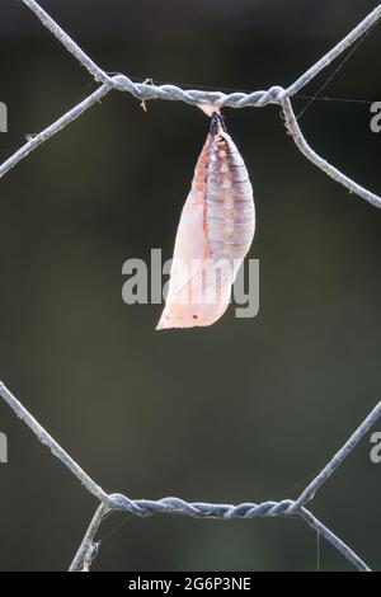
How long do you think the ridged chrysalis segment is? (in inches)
0.9
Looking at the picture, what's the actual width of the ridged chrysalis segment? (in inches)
0.3
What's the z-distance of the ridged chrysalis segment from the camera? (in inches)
5.8
